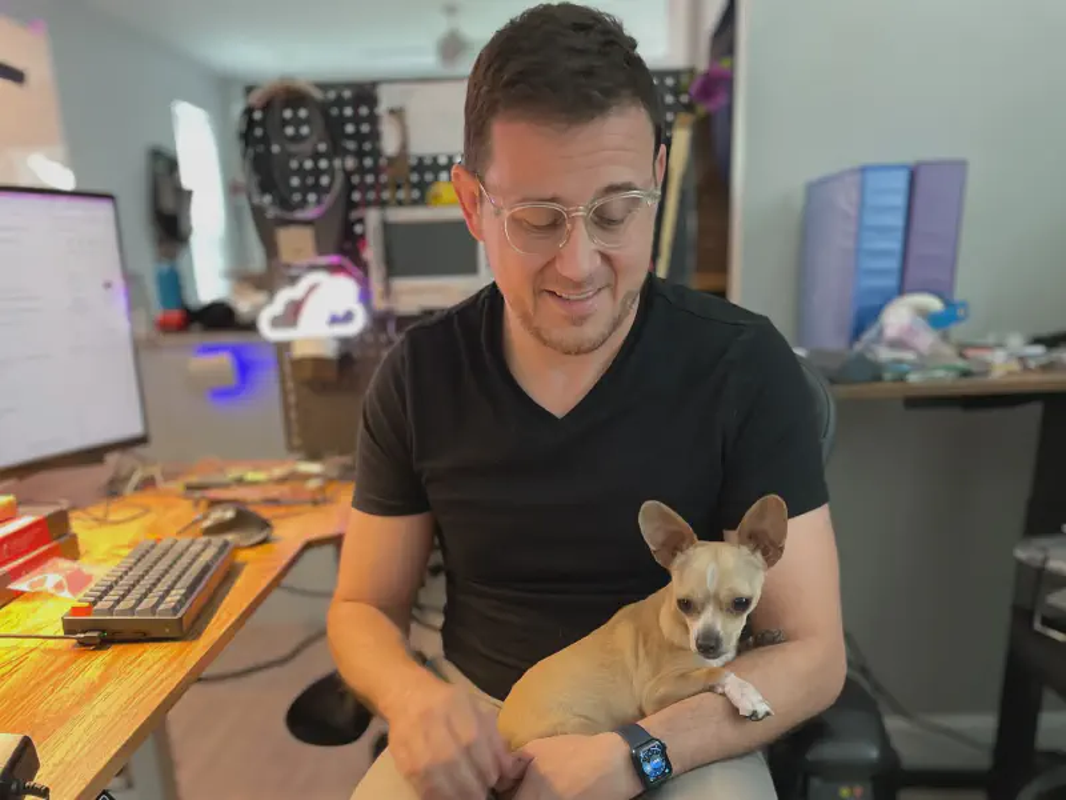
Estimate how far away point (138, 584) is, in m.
0.907
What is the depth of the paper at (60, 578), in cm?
100.1
